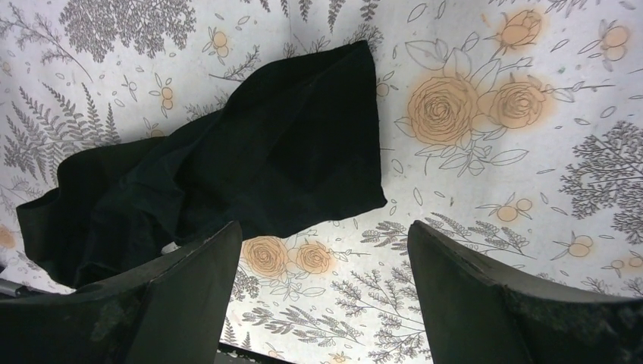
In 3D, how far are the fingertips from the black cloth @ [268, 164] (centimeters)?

Approx. 7 centimetres.

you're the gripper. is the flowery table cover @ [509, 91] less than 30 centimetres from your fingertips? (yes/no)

Yes.

